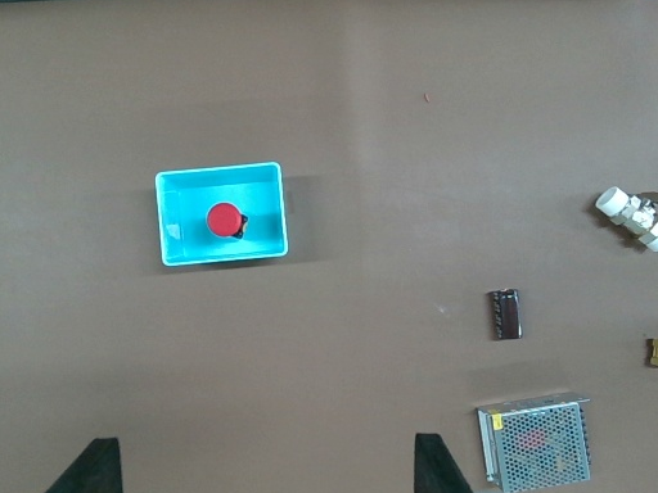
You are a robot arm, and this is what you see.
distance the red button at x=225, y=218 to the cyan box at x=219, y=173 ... 0.07 m.
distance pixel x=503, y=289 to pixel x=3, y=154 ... 0.67 m.
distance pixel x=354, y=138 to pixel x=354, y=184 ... 0.06 m.
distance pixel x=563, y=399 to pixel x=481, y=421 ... 0.11 m.
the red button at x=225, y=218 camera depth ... 0.56 m.
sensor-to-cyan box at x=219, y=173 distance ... 0.59 m.
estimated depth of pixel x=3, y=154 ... 0.62 m.
